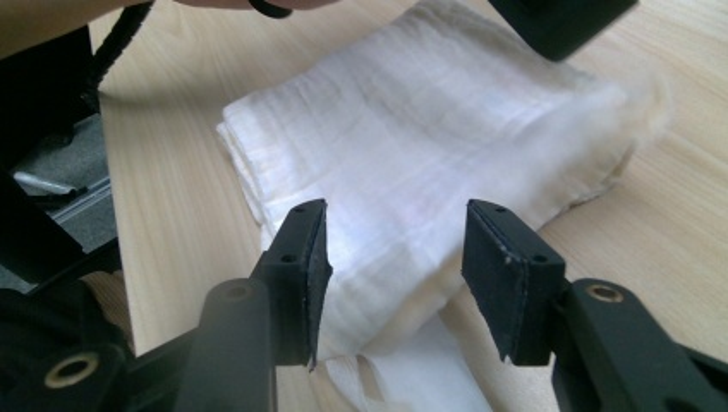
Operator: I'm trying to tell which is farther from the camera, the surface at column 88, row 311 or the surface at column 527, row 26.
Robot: the surface at column 88, row 311
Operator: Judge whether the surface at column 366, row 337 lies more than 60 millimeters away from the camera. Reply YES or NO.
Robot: YES
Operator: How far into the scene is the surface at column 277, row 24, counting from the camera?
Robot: 268 millimeters
